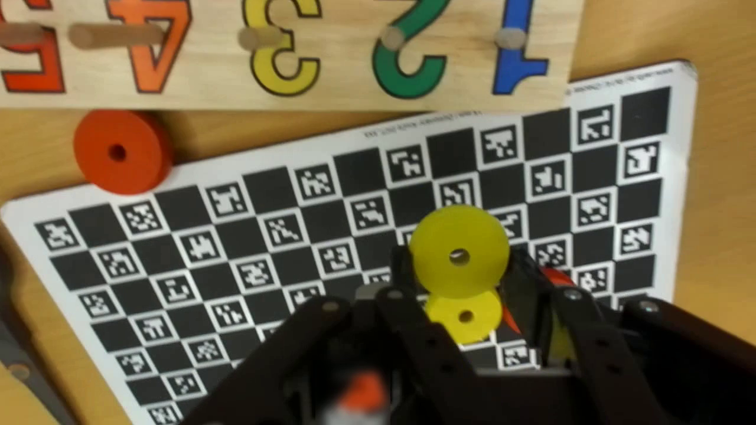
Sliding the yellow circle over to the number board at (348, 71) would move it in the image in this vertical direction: up.
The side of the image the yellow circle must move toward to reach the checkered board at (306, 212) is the left.
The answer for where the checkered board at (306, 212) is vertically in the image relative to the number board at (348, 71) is down.
